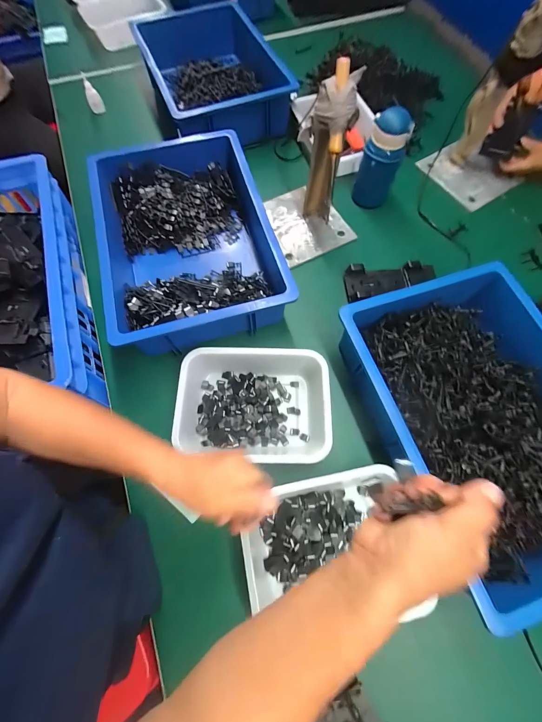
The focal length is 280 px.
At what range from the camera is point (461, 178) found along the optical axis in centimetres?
71.9

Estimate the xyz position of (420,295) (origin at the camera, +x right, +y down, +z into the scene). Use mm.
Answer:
(254, -112, 481)

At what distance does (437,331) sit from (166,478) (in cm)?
46.9

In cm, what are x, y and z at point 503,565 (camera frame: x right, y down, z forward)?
(31.7, 28.0, 38.6)

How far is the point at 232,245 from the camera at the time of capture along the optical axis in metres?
0.65

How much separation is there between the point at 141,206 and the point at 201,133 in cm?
20.4

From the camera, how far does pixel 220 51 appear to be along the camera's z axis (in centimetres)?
87.3

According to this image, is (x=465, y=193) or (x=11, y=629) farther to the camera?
(x=465, y=193)

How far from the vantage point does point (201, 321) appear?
0.46 metres

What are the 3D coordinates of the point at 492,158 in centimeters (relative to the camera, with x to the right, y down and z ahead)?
(54.2, -49.5, 68.9)

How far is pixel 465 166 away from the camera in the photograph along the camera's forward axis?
2.366ft

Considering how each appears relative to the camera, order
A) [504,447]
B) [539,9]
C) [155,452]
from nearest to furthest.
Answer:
[155,452], [504,447], [539,9]

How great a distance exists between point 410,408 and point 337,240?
42.5cm

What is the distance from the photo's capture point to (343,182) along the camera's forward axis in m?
0.70

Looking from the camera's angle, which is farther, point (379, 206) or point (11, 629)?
point (379, 206)

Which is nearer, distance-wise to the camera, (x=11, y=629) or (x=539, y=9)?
(x=11, y=629)

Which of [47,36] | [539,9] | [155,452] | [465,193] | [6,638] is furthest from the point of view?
[47,36]

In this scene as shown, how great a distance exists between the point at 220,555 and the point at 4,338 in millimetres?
545

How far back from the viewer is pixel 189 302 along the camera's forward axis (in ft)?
1.66

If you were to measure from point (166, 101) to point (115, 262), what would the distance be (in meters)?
0.47

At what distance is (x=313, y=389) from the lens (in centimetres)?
52.5

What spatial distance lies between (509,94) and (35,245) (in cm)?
115.7

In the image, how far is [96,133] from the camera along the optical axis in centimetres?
102.0
